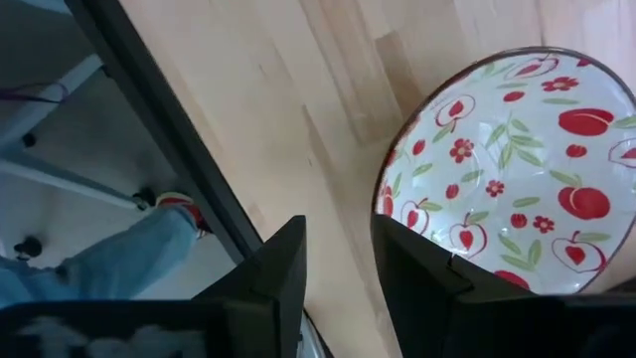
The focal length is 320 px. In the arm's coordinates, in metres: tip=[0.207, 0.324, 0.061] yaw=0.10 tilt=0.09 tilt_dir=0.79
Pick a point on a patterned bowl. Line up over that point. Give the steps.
Patterned bowl: at (507, 179)
Spot straight below the gripper: (327, 175)
Gap right in the picture ≈ 0.100 m
Gap up in the picture ≈ -0.002 m
Picture right, in the arm's axes = (cos(yaw), sin(yaw)) = (cos(0.10), sin(0.10)) = (0.995, 0.100)
Picture up, in the arm's axes = (-sin(yaw), cos(yaw)) = (-0.100, 0.995)
Move = gap right × picture right + gap up × picture up = 0.100 × (0.995, 0.100) + (-0.002) × (-0.100, 0.995) = (0.100, 0.008) m
Target = tip + move = (0.207, 0.324) + (0.100, 0.008) = (0.307, 0.332) m
Length of the move = √(0.100² + 0.008²) = 0.100 m
Lined up already (within 0.02 m)? 0.100 ≥ 0.02, so no
